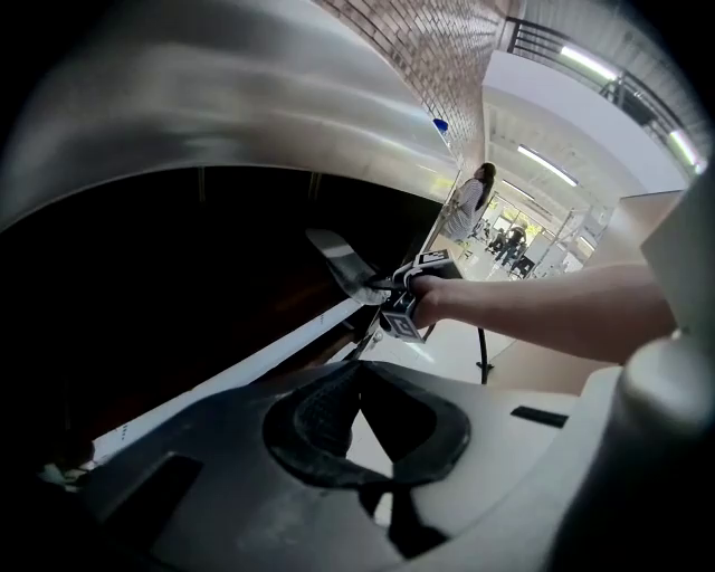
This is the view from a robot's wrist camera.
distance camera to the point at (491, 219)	375.6 centimeters
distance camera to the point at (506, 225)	356.4 centimeters
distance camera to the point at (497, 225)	370.4 centimeters
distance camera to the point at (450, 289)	21.0 centimeters
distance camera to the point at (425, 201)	33.2 centimeters
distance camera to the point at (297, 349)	25.0 centimeters
